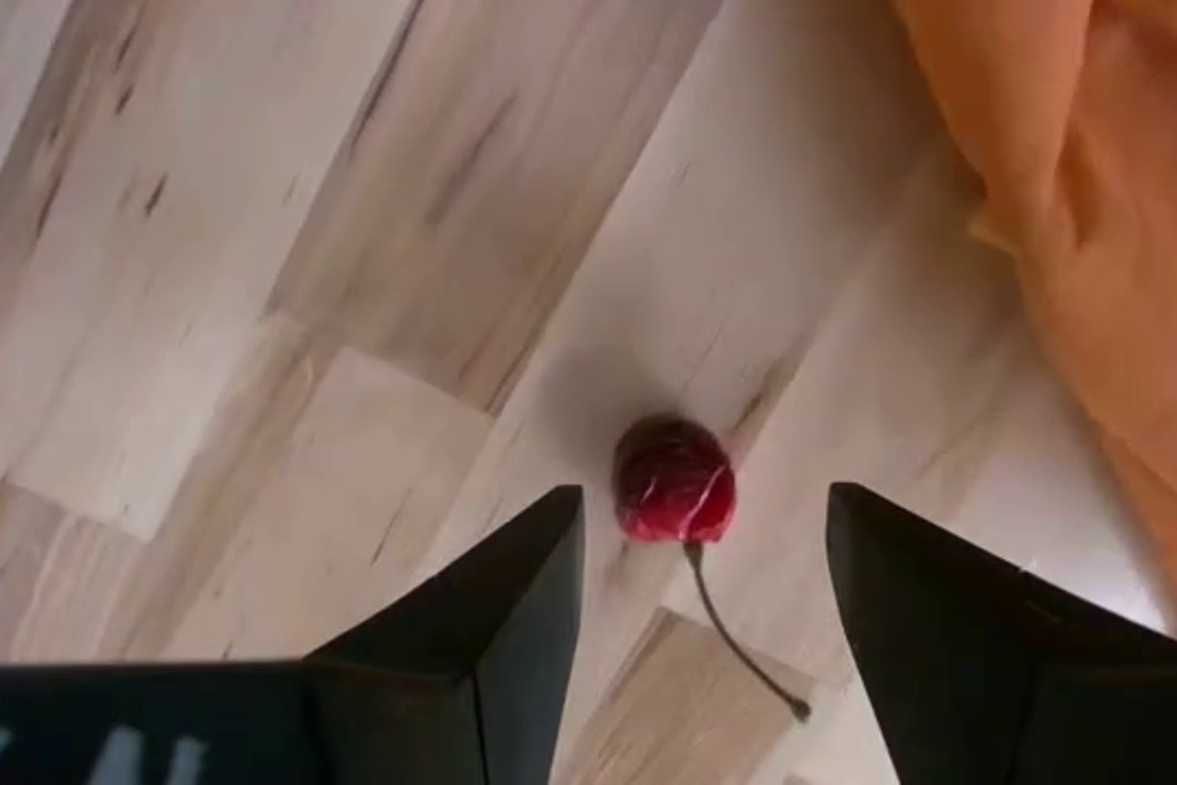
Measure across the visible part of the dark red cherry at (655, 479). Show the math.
Physical size ≈ 2.2 cm
Edges: (612, 479), (735, 479)
Size in the image = 735 − 612 = 123 px
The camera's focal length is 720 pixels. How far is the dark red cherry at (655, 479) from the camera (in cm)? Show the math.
Distance = focal length × physical size / size in the image = 720 × 2.2 / 123 = 12.9 cm
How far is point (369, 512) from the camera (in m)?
0.13
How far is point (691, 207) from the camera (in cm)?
12.8
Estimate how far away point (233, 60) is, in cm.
11.7
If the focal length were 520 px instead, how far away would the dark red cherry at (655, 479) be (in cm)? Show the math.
Distance = focal length × physical size / size in the image = 520 × 2.2 / 123 = 9.3 cm
